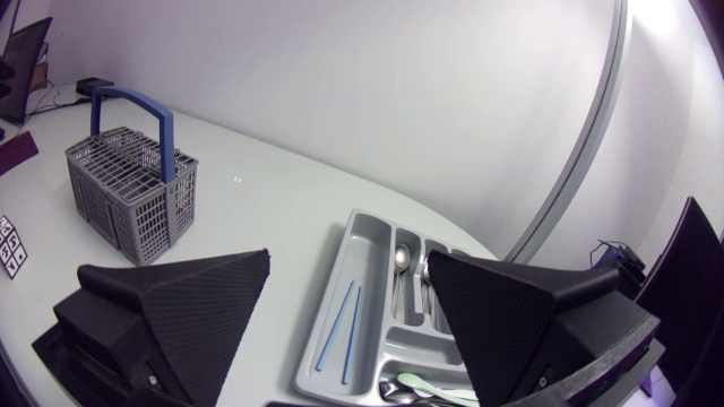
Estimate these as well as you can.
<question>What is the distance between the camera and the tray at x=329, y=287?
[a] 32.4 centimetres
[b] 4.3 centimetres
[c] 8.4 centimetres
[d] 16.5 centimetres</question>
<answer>[a] 32.4 centimetres</answer>
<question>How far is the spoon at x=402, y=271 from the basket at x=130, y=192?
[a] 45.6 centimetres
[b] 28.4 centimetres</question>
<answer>[a] 45.6 centimetres</answer>
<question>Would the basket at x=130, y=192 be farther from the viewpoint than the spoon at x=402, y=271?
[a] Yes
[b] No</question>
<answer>[b] No</answer>
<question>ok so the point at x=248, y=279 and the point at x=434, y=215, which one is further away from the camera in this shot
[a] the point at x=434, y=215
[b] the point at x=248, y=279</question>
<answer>[a] the point at x=434, y=215</answer>
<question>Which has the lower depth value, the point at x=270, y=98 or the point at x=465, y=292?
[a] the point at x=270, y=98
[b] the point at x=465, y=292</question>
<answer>[b] the point at x=465, y=292</answer>
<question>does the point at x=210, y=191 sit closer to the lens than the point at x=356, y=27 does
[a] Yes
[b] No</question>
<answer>[a] Yes</answer>
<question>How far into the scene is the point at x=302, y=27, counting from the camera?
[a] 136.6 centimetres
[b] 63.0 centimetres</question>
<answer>[b] 63.0 centimetres</answer>
